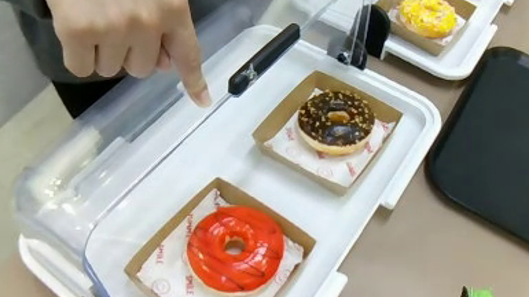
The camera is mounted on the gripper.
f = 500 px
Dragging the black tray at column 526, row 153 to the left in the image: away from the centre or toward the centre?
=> toward the centre
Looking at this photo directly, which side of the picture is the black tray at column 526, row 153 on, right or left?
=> right
